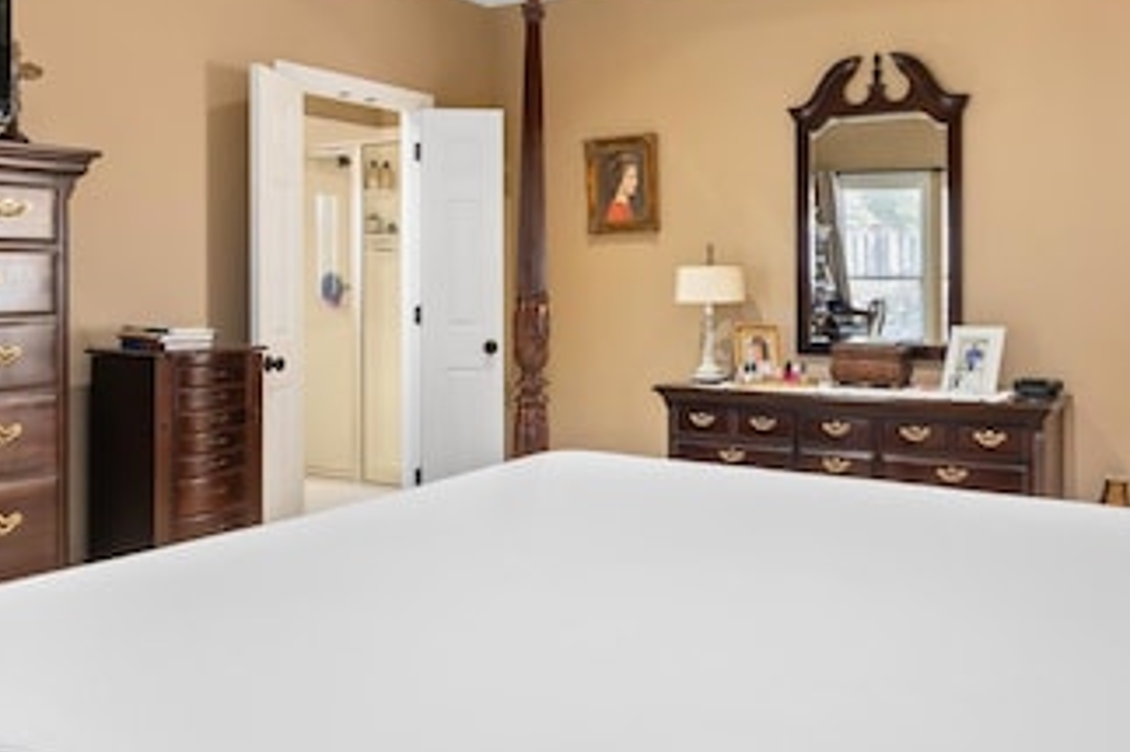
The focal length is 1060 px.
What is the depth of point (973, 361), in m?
4.141
